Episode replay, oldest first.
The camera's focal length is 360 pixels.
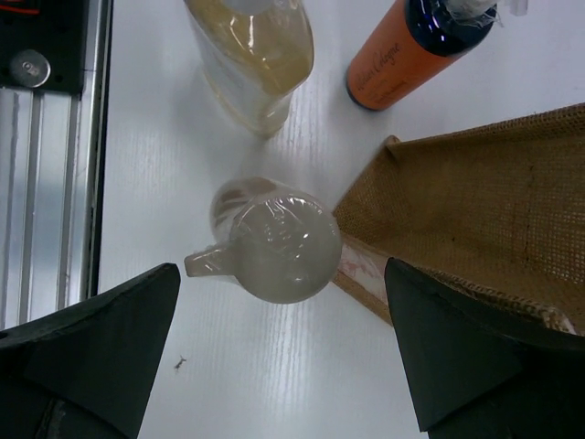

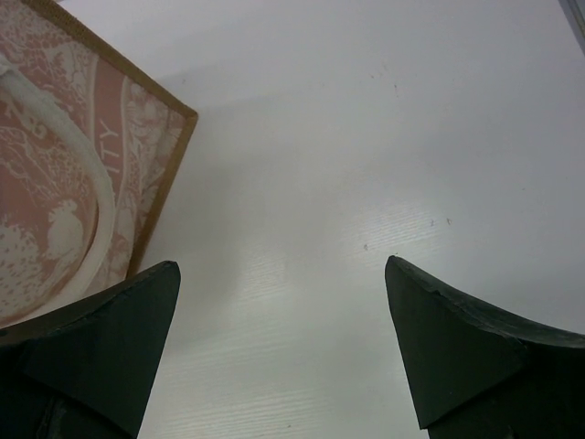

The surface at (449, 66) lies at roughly 41 cm from the camera.
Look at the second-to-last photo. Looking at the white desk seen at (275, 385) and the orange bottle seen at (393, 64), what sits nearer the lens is the orange bottle.
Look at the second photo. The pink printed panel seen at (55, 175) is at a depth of 25 cm.
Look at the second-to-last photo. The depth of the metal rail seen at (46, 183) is 30 cm.
